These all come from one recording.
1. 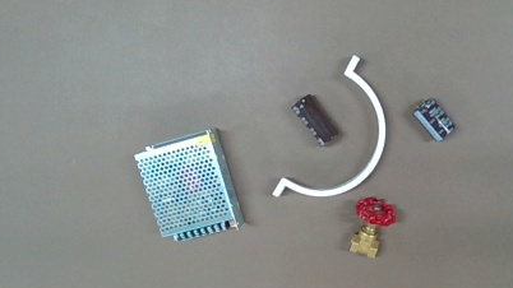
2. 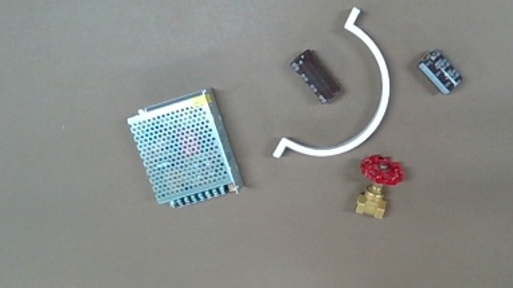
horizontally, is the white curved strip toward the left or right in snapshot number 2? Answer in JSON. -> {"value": "right"}
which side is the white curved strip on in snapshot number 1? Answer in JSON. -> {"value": "right"}
